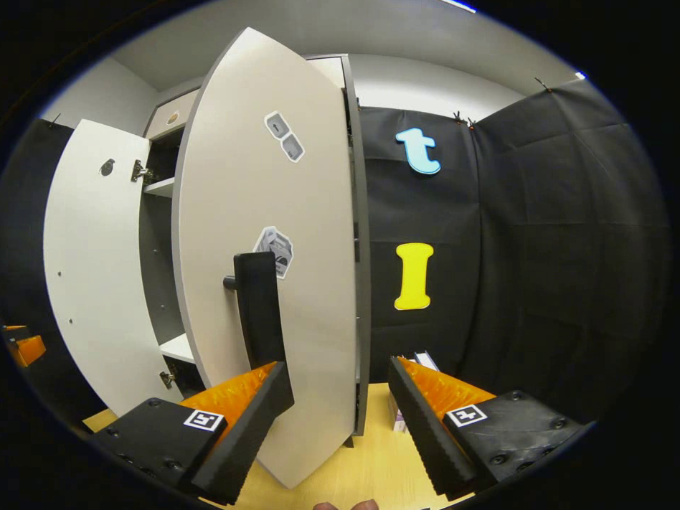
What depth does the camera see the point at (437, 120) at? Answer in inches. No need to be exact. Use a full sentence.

The point at (437, 120) is at a depth of 37 in.

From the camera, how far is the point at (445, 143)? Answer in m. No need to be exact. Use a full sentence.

From the lens, the point at (445, 143) is about 0.94 m away.

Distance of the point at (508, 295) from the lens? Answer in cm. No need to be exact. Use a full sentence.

The camera is separated from the point at (508, 295) by 77 cm.

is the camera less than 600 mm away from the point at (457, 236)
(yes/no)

No.

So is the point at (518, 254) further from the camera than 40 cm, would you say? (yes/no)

Yes.

